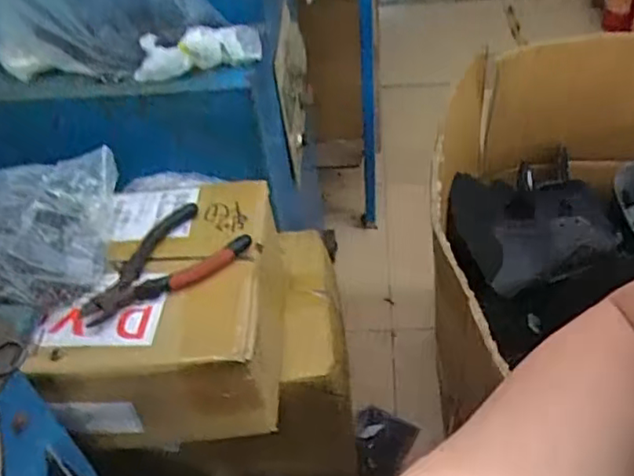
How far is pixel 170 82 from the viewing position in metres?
0.683

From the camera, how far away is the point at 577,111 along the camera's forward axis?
3.498 ft

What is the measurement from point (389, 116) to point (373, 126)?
43mm

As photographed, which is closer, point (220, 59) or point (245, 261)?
point (245, 261)

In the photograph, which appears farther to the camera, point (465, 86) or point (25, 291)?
point (465, 86)

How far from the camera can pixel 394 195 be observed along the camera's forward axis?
155.7cm

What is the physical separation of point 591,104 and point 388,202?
0.608m

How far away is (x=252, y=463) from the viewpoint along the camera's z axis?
0.758 meters

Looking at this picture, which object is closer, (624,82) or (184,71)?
(184,71)

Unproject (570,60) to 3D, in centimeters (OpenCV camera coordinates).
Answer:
(38.8, -27.1, 93.7)

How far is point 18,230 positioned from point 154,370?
6.70 inches

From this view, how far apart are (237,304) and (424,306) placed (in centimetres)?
90.4

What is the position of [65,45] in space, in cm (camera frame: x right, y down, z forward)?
(-26.3, -20.1, 67.3)

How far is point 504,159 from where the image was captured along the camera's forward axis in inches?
46.66

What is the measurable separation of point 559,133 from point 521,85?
0.185m

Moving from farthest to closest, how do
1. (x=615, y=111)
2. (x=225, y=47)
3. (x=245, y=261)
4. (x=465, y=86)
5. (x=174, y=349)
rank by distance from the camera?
(x=615, y=111) → (x=465, y=86) → (x=225, y=47) → (x=245, y=261) → (x=174, y=349)

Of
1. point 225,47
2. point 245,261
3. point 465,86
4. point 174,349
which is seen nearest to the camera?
point 174,349

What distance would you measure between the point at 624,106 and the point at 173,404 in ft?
2.884

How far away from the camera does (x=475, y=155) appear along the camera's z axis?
1.158 meters

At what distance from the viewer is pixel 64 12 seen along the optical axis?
62.0cm

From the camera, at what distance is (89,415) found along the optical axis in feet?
1.811

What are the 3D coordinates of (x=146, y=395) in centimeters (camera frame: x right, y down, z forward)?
(-14.2, 13.1, 53.1)

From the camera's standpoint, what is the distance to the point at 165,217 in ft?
2.066
